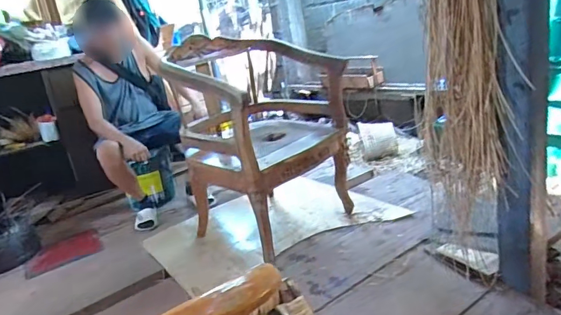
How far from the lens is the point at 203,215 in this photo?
6.313ft

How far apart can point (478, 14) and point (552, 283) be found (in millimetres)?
1131

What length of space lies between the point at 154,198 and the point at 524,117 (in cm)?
180.3

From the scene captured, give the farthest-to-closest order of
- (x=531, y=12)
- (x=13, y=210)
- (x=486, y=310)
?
(x=13, y=210) > (x=486, y=310) > (x=531, y=12)

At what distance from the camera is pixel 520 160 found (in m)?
1.18

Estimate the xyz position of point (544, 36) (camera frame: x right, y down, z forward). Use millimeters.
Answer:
(695, -320, 1117)

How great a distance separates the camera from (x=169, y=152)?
2.37 meters

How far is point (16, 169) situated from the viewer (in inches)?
91.71

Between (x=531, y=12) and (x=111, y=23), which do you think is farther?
(x=111, y=23)

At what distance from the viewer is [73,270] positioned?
1.88 meters

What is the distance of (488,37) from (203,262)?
1.30 m

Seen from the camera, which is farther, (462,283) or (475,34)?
(462,283)

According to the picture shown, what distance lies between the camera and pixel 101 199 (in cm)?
247.5

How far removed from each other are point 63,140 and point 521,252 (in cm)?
240.7

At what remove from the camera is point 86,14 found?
202.6cm

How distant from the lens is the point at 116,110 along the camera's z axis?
222.1 centimetres

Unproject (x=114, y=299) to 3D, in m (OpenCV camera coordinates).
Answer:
(-0.632, 0.540, 1.613)

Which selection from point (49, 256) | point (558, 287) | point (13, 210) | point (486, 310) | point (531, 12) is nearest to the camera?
point (531, 12)

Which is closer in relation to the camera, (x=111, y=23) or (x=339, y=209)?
(x=339, y=209)

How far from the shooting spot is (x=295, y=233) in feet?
5.97

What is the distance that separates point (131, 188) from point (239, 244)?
2.098ft

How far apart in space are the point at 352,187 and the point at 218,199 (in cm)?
74.0

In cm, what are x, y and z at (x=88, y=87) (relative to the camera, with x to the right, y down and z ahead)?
(-97.6, -35.4, 215.6)
